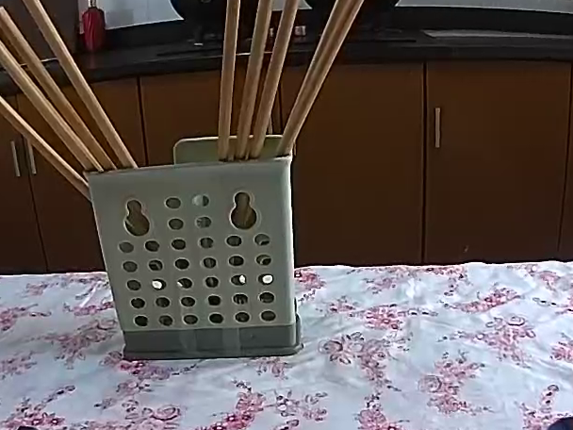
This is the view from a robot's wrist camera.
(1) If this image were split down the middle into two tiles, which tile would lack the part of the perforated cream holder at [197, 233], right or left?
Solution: Right.
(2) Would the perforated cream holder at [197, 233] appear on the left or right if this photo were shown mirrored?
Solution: Right.
